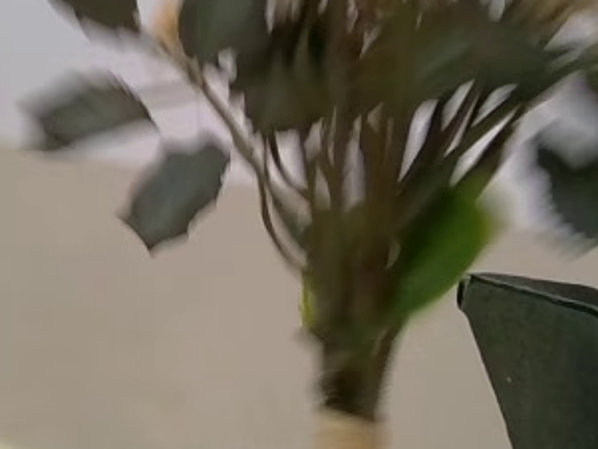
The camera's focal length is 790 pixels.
Looking at this photo, is pixel column 457, row 66 or pixel column 320, row 211 farther from where the picture was taken? Pixel column 320, row 211
Checking: how far is pixel column 346, row 58 from my camera right now? Approx. 135 millimeters
Could you estimate how far pixel column 364, row 42 is from the camera? Approx. 134 millimeters
Distance, pixel column 364, row 42 to pixel column 320, row 211? Approx. 36 millimeters
Estimate the true distance between pixel column 346, row 58 and pixel column 332, row 18. Approx. 10 millimeters
What's the distance between pixel column 457, row 66 and pixel column 386, row 108? Approx. 13 millimeters
camera to pixel column 481, row 90 distance pls Approx. 134 millimeters
Find the depth of pixel column 332, row 18. Approx. 127 millimeters
